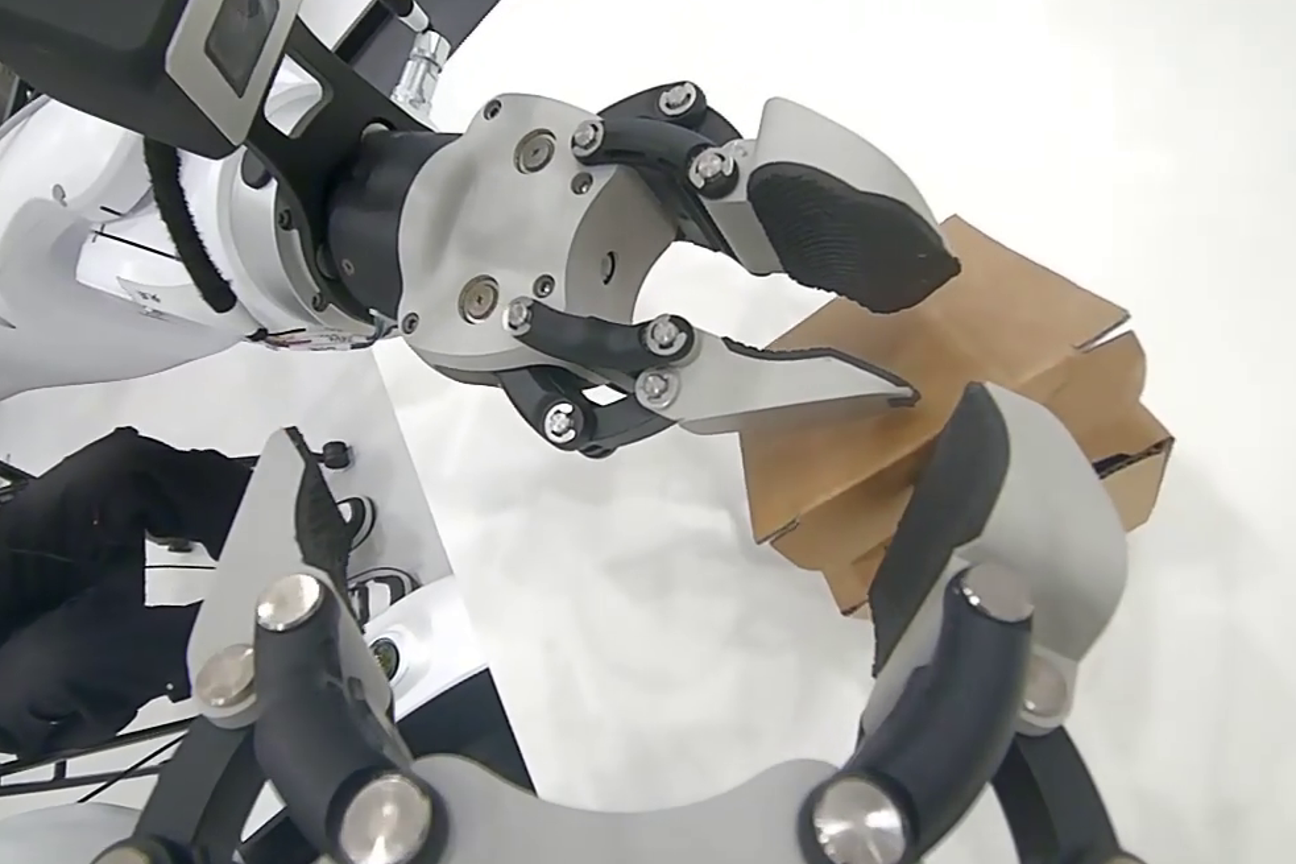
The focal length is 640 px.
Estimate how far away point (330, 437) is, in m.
1.282
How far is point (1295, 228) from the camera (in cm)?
20.4
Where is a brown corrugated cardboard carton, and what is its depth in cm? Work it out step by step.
Position in the image: (831, 491)
Opposite edges: (744, 464), (1139, 344)
Span in the image = sqrt((1139 - 744)^2 + (464 - 344)^2) = 413 px
Actual span ≈ 9.4 cm
Distance from the camera = focal length * actual span / span in the image = 640 * 9.4 / 413 = 14.6 cm
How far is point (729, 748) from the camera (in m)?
0.249
